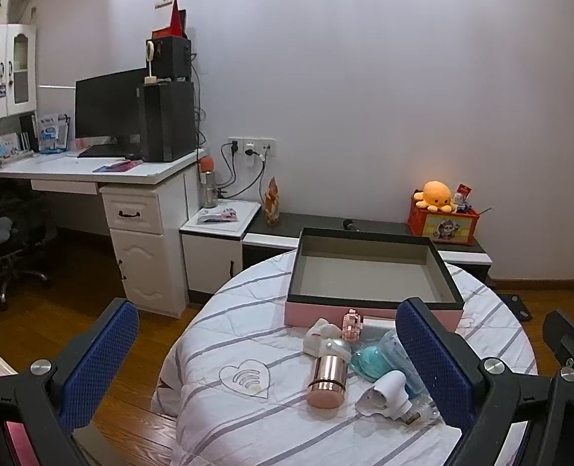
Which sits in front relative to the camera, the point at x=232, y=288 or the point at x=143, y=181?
the point at x=232, y=288

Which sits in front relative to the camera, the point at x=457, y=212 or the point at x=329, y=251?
the point at x=329, y=251

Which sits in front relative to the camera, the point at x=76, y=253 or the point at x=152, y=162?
the point at x=152, y=162

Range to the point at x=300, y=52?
4.4 feet

